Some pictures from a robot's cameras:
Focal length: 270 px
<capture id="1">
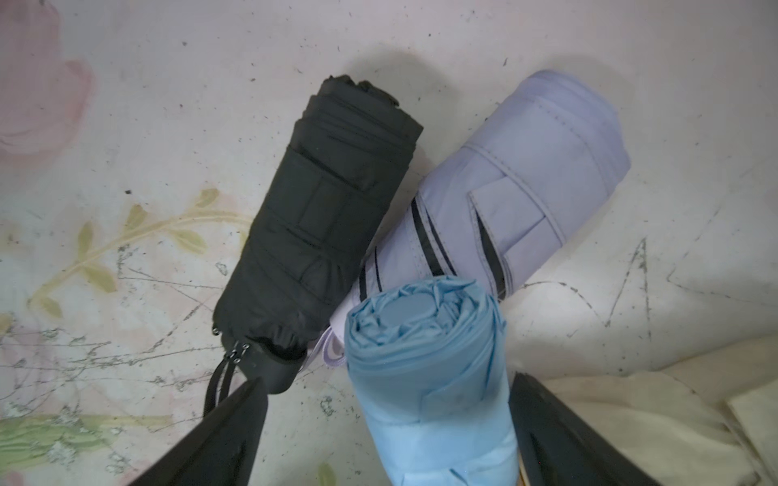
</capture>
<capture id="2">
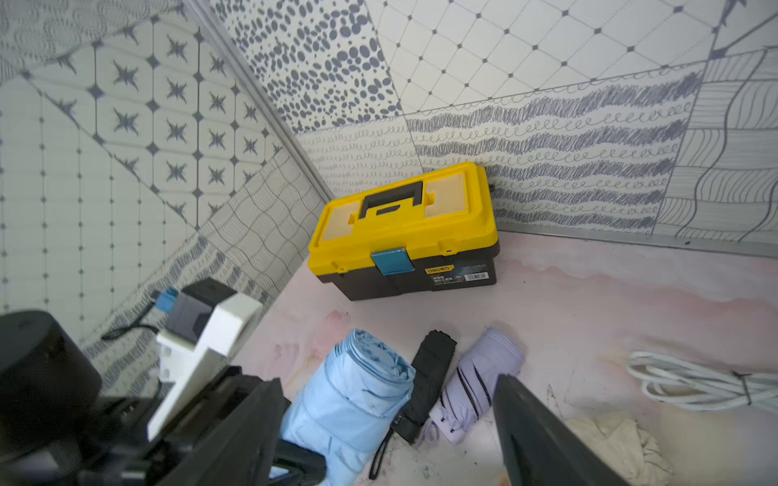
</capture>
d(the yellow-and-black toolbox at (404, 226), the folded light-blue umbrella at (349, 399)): 31.6cm
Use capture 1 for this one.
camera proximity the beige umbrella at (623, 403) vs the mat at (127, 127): the beige umbrella
